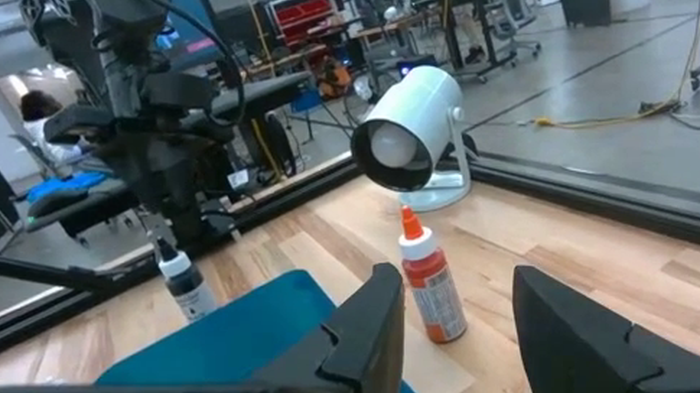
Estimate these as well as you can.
**Question:** tool tip to the bottle at <430, 281>, distance please
**Answer:** around 259mm

**Question:** tool tip to the teal bin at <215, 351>, distance please
**Answer:** around 383mm

